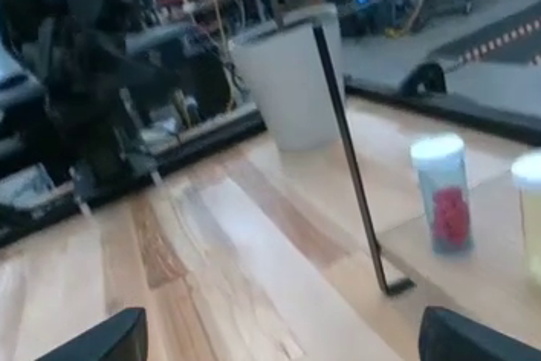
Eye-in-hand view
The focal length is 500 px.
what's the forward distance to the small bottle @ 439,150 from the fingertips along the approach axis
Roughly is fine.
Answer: 16 centimetres
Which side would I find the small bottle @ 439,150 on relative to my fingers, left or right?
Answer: Right
